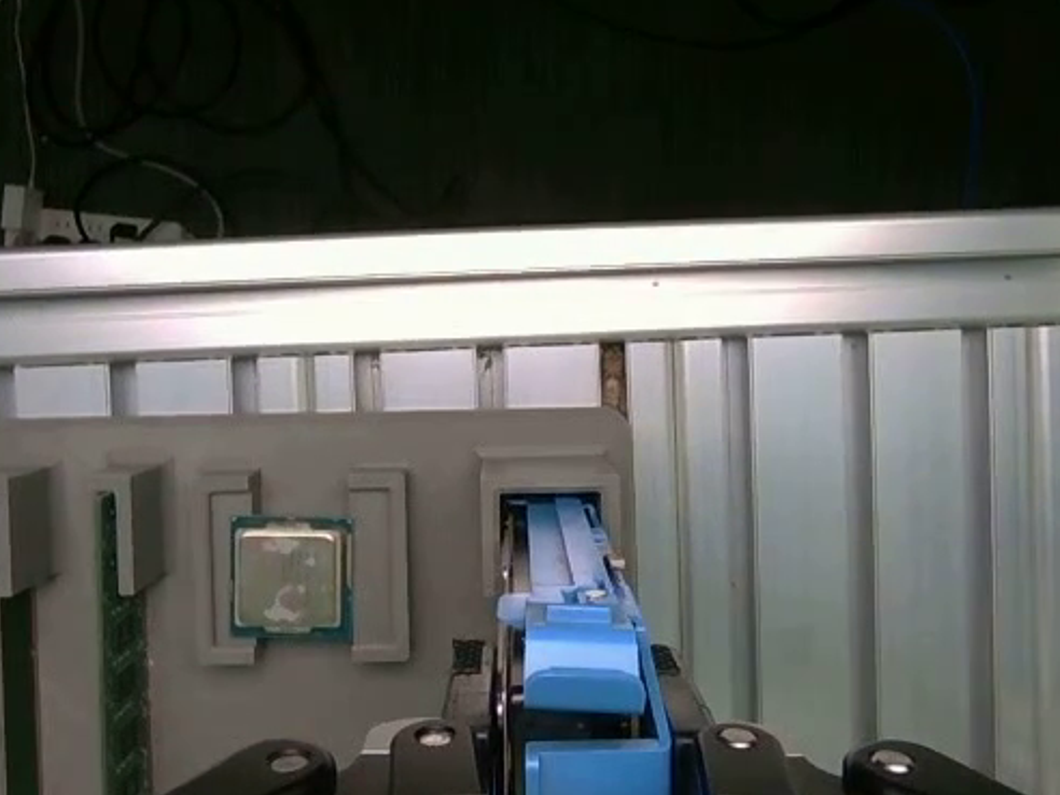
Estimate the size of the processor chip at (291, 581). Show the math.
True size: about 3.6 cm
Edges: (291, 520), (291, 636)
Apparent size = 636 - 520 = 116 px
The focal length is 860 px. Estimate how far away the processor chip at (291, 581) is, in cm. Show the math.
Distance = focal length * true size / apparent size = 860 * 3.6 / 116 = 26.7 cm
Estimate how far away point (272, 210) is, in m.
1.103
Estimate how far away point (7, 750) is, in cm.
26.0
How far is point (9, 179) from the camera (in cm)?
110.3
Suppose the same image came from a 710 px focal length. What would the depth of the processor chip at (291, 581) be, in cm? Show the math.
Distance = focal length * true size / apparent size = 710 * 3.6 / 116 = 22.0 cm
